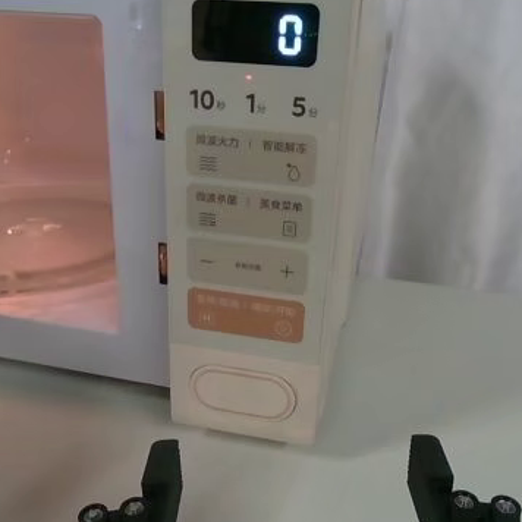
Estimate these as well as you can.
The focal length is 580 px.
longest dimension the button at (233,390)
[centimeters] 5.6 cm.
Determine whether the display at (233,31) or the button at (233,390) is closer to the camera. The display.
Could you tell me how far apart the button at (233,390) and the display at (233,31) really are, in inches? 6.9 in.
